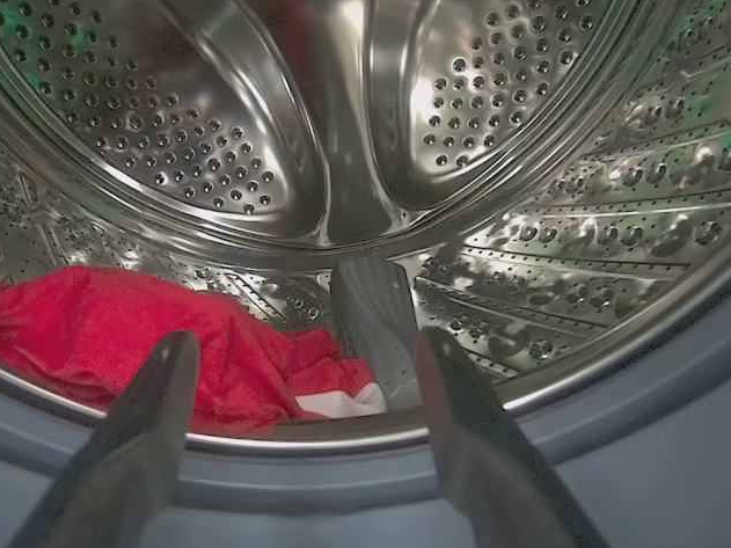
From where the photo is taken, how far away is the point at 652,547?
0.556 feet

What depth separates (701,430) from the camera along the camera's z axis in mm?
184

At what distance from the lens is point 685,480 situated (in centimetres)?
17.7

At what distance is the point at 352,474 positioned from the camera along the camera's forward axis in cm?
19.4

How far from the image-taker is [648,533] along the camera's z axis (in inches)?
6.77

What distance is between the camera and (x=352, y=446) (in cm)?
19.9

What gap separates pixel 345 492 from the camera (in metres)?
0.19

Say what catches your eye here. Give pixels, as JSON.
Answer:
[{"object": "clothes", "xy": [107, 342]}, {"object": "steel drum", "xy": [119, 103]}]

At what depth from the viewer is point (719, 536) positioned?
0.16 metres
